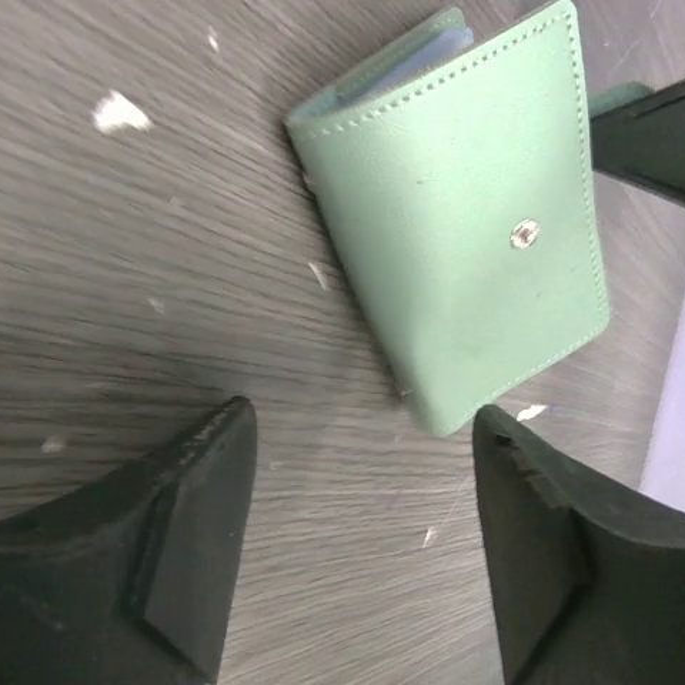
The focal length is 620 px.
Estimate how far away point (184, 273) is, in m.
0.130
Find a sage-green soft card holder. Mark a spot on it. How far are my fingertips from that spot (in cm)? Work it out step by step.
Where the fingertips would meet: pixel (360, 420), depth ≈ 14.9 cm
Sage-green soft card holder: pixel (444, 163), depth ≈ 14.6 cm
Ahead = object depth - fingertip depth = 14.6 - 14.9 = -0.3 cm
Right of the fingertips ≈ 2.0 cm
Down from the fingertips ≈ -6.1 cm
Straight-line distance = sqrt(ahead^2 + right^2 + down^2) = sqrt((-0.3)^2 + 2.0^2 + (-6.1)^2) = 6.4 cm
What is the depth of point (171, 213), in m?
0.125
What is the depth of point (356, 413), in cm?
18.5
